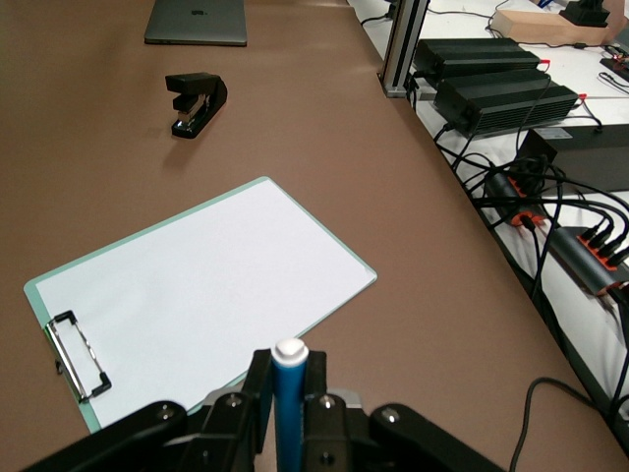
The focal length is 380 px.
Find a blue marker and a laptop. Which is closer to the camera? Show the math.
Blue marker: pixel (289, 353), depth ≈ 14.4 cm
Laptop: pixel (178, 22), depth ≈ 85.0 cm
Compare the depths: 14.4 < 85.0
Closer to the camera: blue marker
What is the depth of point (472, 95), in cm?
66.8
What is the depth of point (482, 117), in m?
0.643
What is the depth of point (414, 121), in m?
0.691
